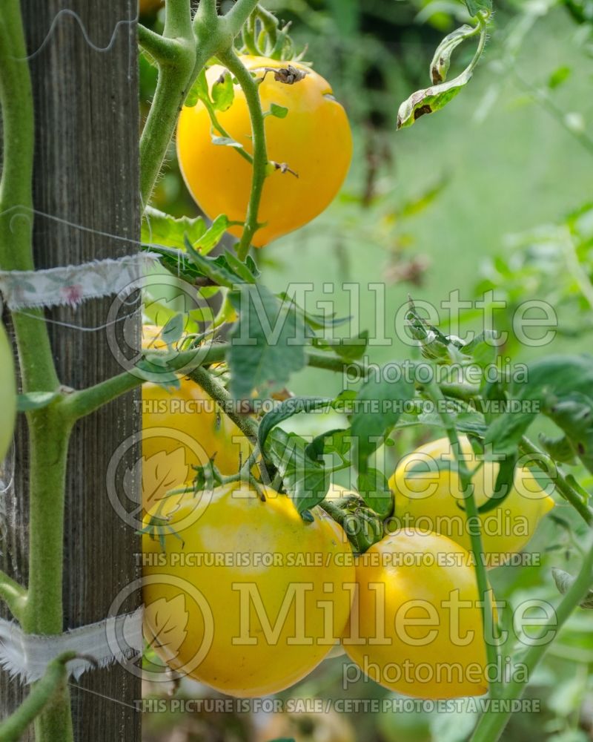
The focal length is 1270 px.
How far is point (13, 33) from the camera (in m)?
0.42
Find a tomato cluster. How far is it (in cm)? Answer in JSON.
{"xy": [311, 573], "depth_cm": 46.3}
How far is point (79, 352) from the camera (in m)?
0.45
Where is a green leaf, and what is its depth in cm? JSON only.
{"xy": [263, 341], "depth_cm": 40.4}
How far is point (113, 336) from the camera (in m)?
0.46
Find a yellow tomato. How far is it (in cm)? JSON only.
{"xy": [244, 589], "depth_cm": 45.9}
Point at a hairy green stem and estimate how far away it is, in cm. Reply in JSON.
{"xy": [473, 533], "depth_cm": 42.7}
